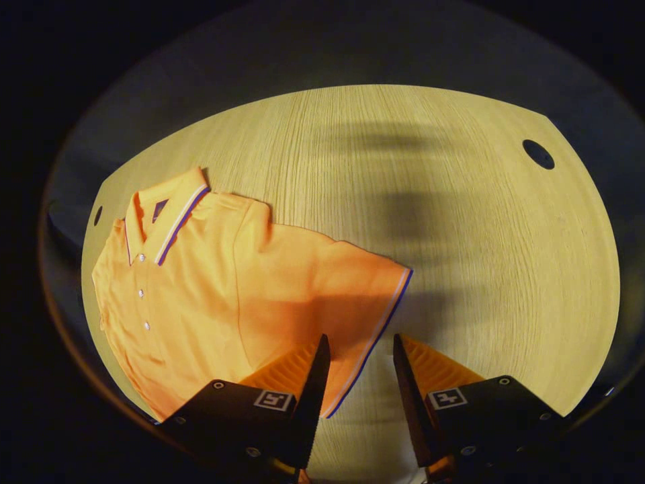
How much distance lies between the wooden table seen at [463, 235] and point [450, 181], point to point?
5.4 cm.
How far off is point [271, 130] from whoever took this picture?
20.1 cm.
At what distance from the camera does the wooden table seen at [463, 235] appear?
13.5 cm.
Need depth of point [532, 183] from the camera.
13.0 cm.
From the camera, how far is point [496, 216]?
13.2 cm.
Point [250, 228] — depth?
16.9 cm.
